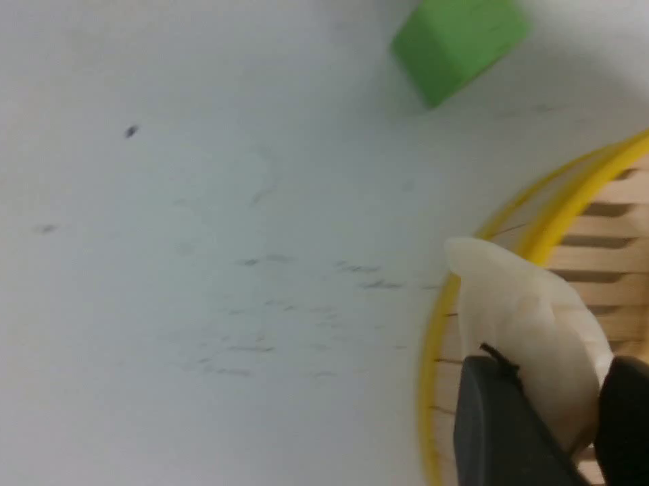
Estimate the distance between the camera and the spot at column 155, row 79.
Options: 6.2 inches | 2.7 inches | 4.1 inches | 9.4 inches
9.4 inches
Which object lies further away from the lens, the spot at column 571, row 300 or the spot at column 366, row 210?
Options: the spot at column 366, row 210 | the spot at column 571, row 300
the spot at column 366, row 210
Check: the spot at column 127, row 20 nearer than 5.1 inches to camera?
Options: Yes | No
No
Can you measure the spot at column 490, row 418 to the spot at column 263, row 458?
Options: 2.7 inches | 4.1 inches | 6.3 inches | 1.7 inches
6.3 inches
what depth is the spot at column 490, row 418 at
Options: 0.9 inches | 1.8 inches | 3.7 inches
3.7 inches
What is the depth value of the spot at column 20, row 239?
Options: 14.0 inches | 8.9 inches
8.9 inches
